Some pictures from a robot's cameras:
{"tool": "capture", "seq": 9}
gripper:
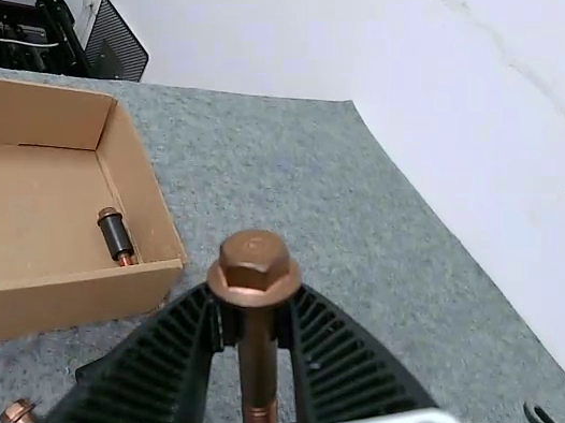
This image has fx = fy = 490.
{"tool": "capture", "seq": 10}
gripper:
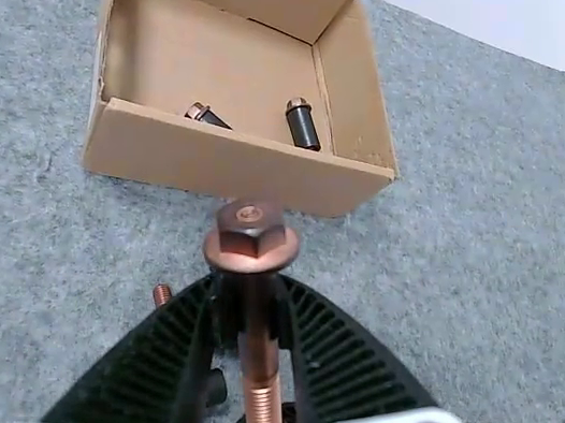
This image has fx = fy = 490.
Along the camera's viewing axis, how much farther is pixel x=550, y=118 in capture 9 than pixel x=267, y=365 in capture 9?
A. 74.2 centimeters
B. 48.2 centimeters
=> B
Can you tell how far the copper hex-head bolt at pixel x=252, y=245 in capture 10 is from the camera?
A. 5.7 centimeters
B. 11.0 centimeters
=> B
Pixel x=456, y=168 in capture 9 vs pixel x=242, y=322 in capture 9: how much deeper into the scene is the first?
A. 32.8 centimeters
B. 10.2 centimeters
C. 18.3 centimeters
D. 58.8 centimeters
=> D
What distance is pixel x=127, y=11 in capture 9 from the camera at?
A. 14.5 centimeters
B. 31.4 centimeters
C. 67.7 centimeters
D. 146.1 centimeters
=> D
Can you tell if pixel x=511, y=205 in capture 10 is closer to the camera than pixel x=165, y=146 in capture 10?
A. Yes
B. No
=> B
